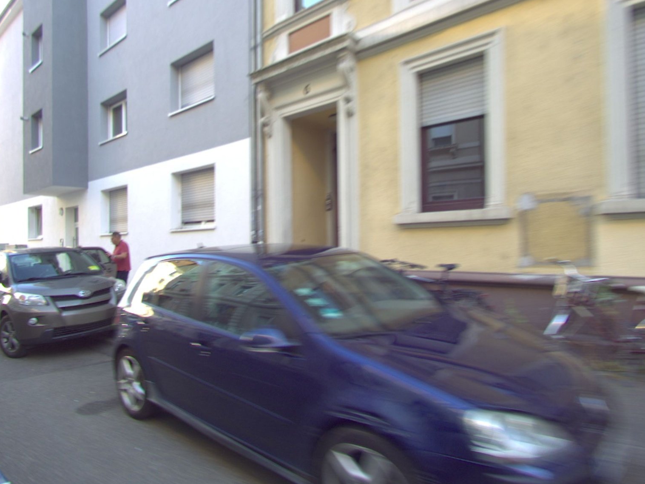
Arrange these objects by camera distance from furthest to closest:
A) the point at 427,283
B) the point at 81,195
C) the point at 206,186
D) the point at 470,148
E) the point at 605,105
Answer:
the point at 81,195 → the point at 470,148 → the point at 206,186 → the point at 605,105 → the point at 427,283

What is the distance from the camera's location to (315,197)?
28.2 feet

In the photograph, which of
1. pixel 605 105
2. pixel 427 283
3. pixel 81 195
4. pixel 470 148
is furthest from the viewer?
pixel 81 195

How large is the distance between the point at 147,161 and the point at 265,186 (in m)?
4.52

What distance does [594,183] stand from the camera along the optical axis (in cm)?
476

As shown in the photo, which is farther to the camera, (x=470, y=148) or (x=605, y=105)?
(x=470, y=148)

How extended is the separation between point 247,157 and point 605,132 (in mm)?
5791

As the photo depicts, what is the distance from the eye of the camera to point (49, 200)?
15535 mm

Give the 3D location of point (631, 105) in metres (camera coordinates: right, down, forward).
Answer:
(3.25, -1.40, 4.60)

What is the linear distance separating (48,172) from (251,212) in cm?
845

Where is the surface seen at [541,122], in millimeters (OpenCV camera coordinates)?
(2568, -1363, 5094)

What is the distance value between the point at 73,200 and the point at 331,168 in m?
10.1

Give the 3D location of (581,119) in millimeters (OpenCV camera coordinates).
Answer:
(2862, -1321, 4819)

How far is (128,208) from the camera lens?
451 inches

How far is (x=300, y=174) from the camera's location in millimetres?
8251

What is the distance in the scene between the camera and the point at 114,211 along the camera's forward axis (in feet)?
41.4

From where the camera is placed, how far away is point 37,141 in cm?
1379

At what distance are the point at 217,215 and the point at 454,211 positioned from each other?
5.07 meters

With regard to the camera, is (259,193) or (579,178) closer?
(579,178)

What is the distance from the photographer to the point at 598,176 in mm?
4741

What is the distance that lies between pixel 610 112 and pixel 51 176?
13749 mm

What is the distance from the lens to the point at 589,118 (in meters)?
4.77
